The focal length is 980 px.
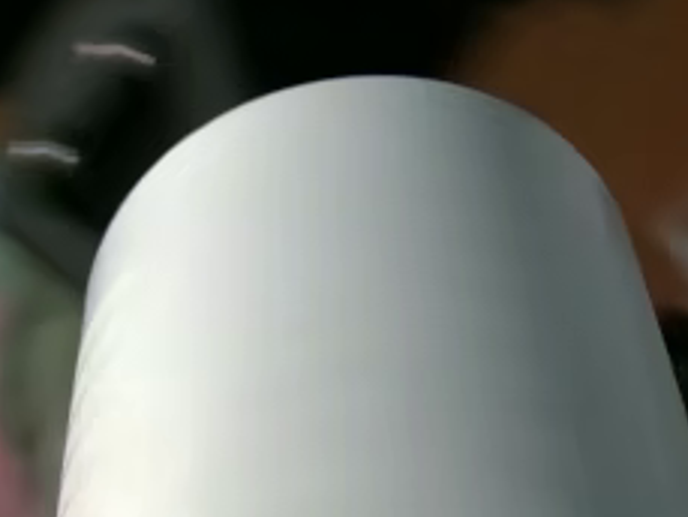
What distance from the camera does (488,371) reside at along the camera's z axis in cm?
7.9

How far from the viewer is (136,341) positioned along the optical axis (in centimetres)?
8.9

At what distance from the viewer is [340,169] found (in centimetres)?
9.3

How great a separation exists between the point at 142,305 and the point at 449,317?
0.096 feet

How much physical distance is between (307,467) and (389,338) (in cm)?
1.3

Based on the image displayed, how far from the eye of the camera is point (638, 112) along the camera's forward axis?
0.896m

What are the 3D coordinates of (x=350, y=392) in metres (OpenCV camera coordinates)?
(0.001, 0.011, 0.076)

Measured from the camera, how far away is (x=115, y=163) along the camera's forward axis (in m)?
0.166

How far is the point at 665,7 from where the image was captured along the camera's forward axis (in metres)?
0.907

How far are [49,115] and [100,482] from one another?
4.22 inches

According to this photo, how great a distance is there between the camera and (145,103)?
16.6cm

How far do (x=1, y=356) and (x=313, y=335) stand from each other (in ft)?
3.208

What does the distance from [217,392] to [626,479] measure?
3.4cm

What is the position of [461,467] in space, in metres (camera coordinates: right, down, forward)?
(0.009, 0.016, 0.072)

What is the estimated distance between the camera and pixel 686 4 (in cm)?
90.8

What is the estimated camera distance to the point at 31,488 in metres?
1.037

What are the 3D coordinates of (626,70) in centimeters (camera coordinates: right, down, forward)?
(26.8, -17.6, 92.9)
